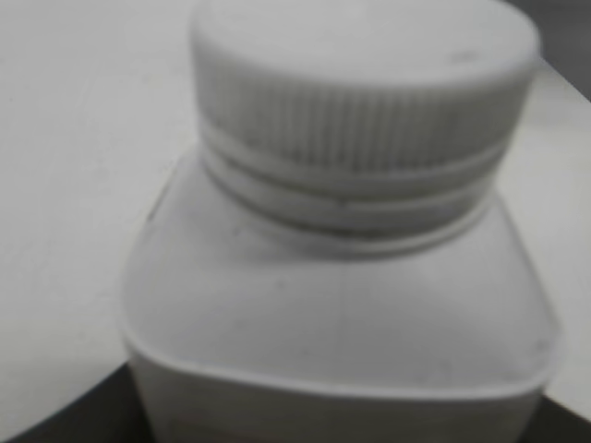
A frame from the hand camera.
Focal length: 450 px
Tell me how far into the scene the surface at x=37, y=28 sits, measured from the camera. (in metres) 0.397 m
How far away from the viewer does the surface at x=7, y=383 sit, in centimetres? 14.7 cm
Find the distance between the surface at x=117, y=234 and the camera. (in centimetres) 20.2 cm
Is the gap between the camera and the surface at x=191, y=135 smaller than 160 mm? no
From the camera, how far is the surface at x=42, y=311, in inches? 6.7 in
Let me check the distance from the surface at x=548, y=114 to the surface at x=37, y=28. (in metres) 0.414 m
